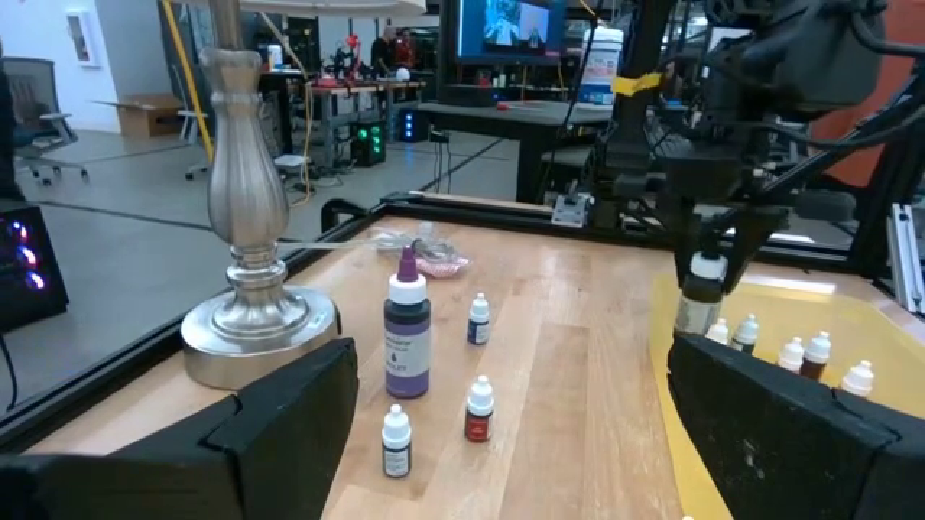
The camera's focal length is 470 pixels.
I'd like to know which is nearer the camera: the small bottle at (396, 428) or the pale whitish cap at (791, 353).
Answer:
That's the small bottle.
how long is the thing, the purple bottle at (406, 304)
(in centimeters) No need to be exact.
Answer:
It comes to about 12 cm.
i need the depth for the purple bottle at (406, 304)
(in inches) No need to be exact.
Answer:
That's 13 in.
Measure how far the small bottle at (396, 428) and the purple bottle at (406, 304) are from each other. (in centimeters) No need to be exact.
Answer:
About 9 cm.
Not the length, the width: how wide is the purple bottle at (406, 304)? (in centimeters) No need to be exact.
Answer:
3 cm, roughly.
